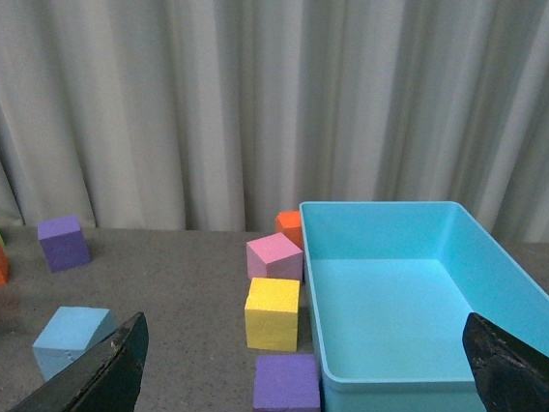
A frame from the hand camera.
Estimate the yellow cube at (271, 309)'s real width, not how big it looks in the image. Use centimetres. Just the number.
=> 5.9
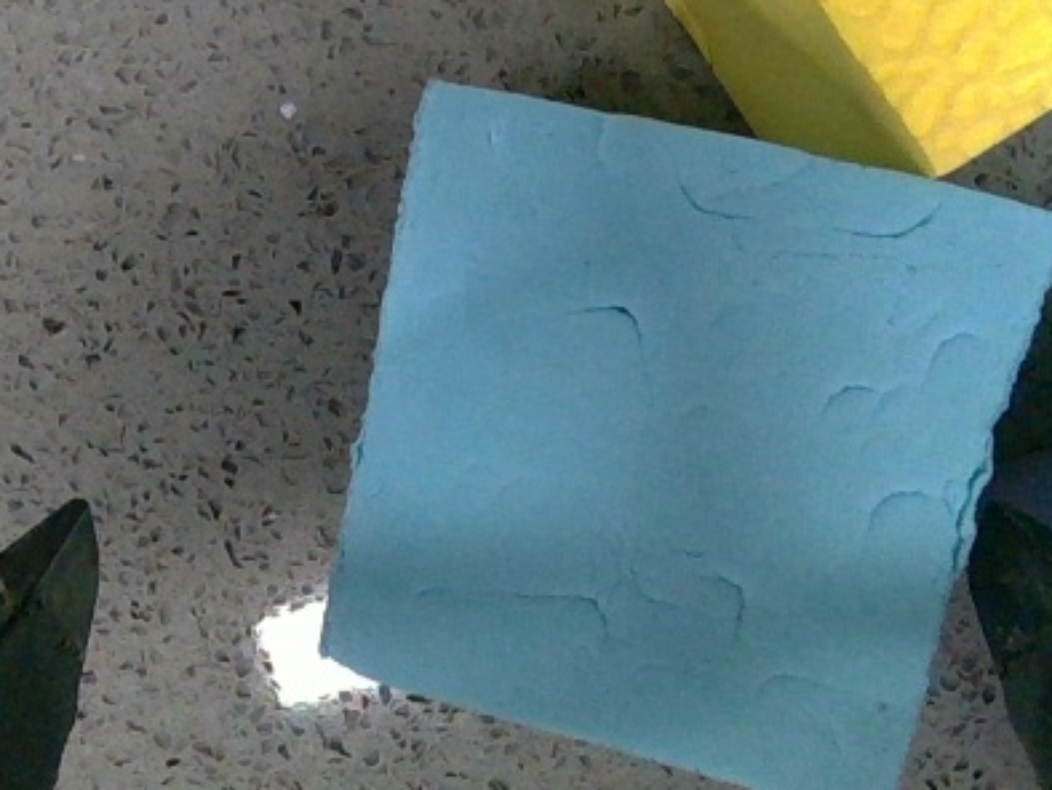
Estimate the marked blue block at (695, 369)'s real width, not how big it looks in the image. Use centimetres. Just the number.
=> 5.7
